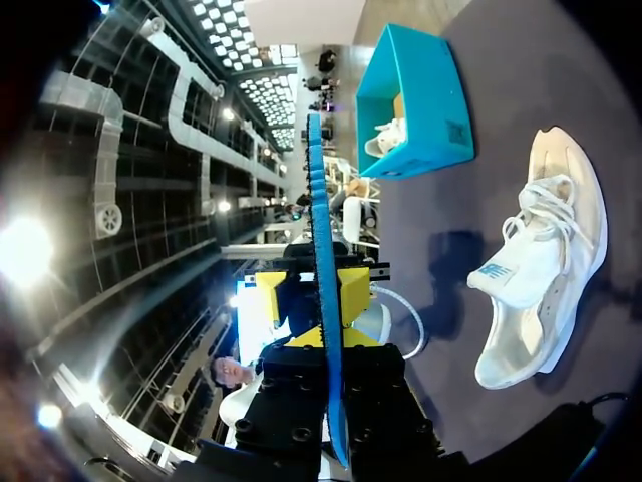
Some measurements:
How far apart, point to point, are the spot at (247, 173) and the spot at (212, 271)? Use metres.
3.79 m
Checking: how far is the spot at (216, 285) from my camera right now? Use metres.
5.94 m
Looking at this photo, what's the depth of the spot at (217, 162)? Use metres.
5.84 m
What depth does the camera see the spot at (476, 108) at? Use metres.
0.25 m
